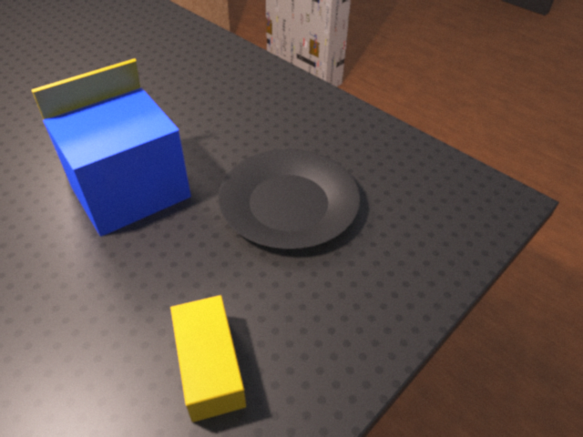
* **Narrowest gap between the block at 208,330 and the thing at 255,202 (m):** 0.094 m
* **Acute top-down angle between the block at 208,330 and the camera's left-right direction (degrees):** 74°
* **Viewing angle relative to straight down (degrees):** 43°
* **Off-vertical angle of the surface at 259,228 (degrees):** 69°
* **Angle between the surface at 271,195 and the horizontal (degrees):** 0°
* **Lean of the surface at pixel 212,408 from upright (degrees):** 0°
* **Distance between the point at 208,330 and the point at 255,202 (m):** 0.217 m
